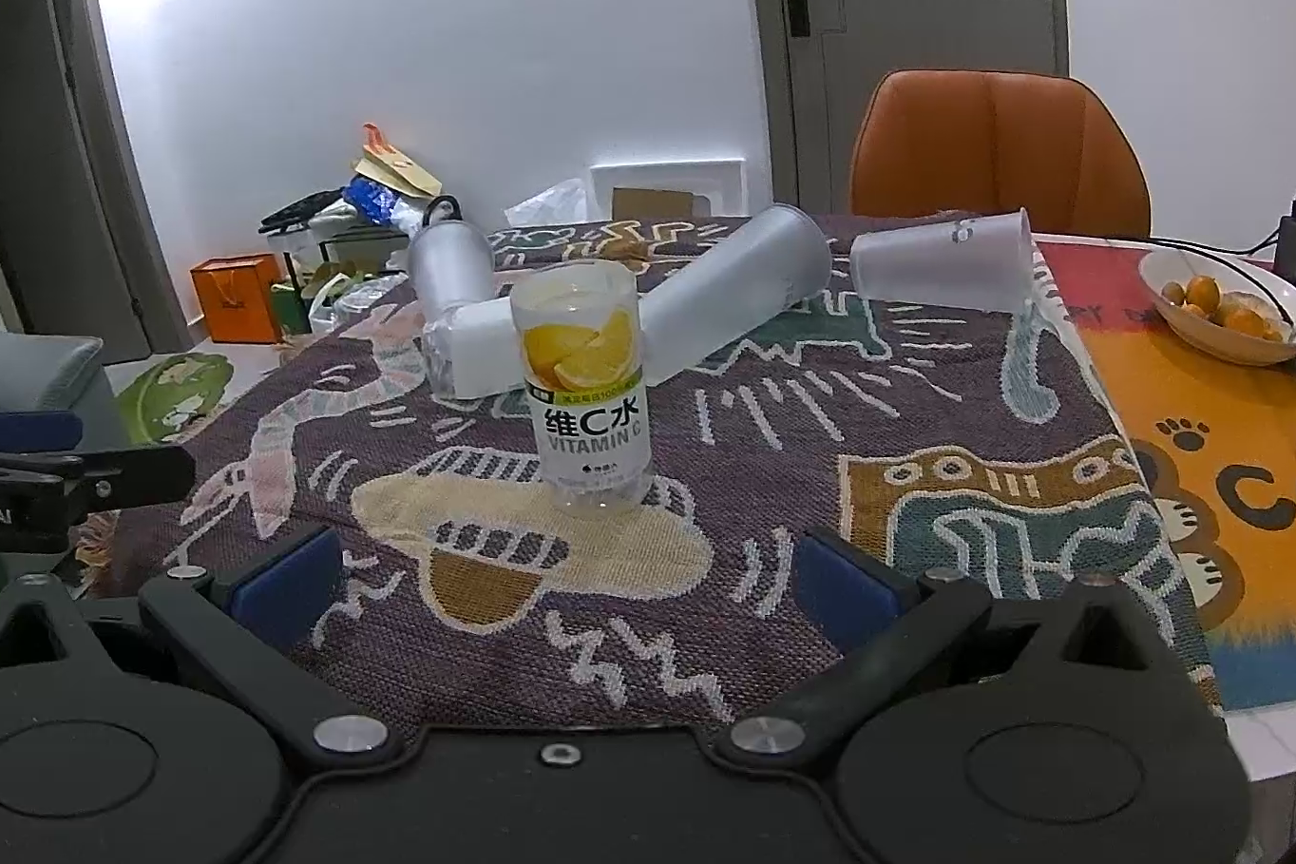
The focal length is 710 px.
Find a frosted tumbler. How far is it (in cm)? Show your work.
Position in the image: (775, 262)
Opposite edges: (704, 255), (749, 331)
Span in the image = sqrt((749 - 704)^2 + (331 - 255)^2) = 88 px
Real span ≈ 6.4 cm
Depth = focal length * real span / span in the image = 710 * 6.4 / 88 = 51.6 cm
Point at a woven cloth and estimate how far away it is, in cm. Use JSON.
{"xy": [933, 434], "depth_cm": 36.9}
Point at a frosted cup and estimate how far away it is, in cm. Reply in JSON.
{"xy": [970, 262], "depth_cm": 46.3}
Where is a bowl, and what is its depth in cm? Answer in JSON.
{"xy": [1166, 266], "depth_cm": 46.3}
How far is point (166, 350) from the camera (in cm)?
274.9
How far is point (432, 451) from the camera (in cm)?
45.1
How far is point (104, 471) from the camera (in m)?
0.172
